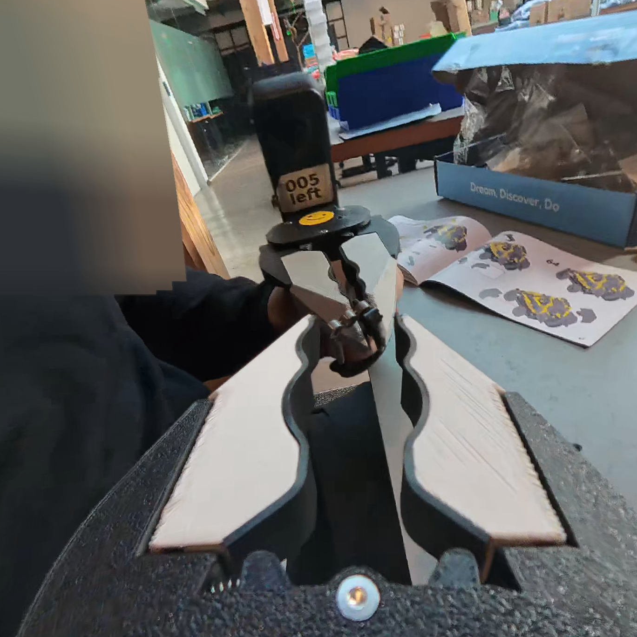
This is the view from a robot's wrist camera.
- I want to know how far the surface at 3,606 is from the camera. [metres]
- The surface at 3,606 sits about 0.140 m away.
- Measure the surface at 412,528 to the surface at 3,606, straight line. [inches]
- roughly 6.4 in
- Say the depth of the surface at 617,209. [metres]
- It's 0.353 m away.
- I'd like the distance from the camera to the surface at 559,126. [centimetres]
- Somewhere near 47.0 cm.
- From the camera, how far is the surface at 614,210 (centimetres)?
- Roughly 35.5 cm from the viewpoint.
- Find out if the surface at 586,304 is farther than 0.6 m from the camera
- no
